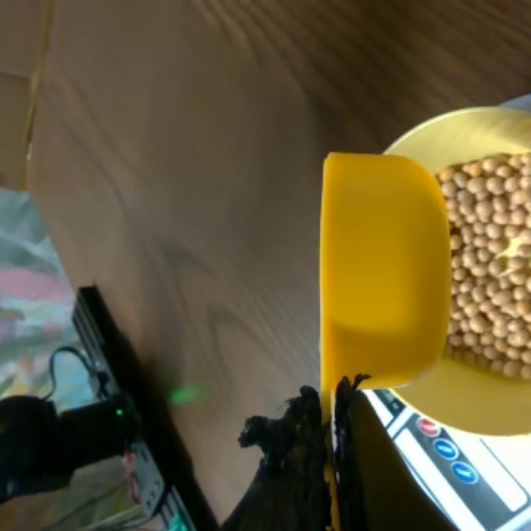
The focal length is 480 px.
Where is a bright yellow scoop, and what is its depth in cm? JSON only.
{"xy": [384, 219], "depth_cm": 11.2}
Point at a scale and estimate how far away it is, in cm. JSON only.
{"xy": [491, 478], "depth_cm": 23.7}
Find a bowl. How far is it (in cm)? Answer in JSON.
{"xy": [483, 403], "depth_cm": 19.1}
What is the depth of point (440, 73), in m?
0.27
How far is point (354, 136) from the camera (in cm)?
31.4
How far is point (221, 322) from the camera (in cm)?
43.3
